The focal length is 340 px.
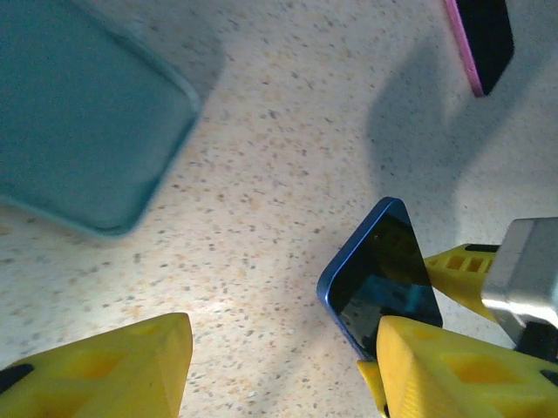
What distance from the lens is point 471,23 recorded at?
0.862 ft

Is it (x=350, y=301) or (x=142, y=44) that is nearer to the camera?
(x=142, y=44)

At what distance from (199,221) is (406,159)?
0.165 metres

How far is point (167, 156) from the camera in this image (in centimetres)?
14.9

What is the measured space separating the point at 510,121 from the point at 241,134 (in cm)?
31.3

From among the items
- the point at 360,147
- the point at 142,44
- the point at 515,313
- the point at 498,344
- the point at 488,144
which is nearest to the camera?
the point at 515,313

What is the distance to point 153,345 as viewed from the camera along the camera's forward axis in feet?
0.235

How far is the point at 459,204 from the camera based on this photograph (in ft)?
0.998

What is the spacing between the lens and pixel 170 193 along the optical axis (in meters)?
0.153

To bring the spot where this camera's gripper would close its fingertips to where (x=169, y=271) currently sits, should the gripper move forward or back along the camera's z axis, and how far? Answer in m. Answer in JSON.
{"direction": "forward", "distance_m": 0.064}

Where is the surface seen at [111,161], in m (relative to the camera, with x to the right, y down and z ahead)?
(-0.068, -0.019, 0.136)

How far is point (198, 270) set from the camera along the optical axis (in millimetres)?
166

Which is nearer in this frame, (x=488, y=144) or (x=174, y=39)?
(x=174, y=39)

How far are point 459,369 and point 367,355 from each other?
137 mm

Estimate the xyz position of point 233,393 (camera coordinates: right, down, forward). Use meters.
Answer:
(-0.025, 0.103, 0.187)

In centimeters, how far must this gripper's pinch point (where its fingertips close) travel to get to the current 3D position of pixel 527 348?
7.8

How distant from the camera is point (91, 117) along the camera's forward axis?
0.427 ft

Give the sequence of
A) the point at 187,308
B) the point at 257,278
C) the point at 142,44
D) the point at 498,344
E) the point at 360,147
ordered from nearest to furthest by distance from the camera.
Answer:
the point at 142,44
the point at 187,308
the point at 257,278
the point at 360,147
the point at 498,344

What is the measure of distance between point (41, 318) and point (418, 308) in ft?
0.687

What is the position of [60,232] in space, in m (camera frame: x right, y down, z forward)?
(-0.085, 0.009, 0.130)

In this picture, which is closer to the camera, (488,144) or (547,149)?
(488,144)

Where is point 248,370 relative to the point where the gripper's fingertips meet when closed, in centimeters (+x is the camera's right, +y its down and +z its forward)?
(-1.8, 5.8, 9.8)

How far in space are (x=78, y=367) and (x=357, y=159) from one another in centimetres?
18.9

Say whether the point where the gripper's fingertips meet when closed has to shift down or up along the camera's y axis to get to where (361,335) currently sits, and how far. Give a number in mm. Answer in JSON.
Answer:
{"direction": "down", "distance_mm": 37}

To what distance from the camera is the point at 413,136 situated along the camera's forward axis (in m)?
0.252

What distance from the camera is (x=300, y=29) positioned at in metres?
0.182

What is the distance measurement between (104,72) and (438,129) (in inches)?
9.45
